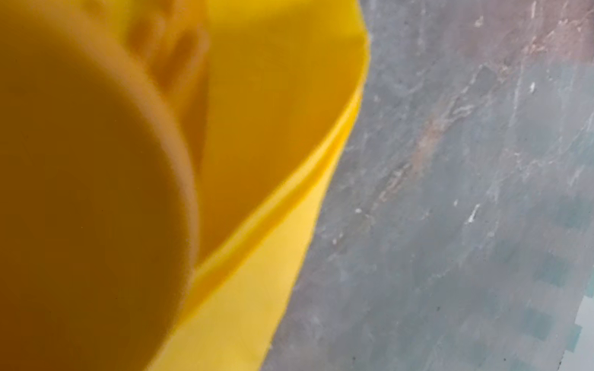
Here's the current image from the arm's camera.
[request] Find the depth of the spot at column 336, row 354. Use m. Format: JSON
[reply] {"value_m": 0.12}
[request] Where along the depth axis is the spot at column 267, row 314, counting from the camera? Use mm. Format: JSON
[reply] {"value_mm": 94}
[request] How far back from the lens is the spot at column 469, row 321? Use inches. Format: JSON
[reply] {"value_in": 8}
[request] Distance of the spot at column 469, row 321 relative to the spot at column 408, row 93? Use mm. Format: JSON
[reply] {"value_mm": 123}
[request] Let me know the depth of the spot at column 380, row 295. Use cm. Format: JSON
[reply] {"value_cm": 13}
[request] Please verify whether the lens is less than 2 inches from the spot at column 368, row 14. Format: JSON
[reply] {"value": false}
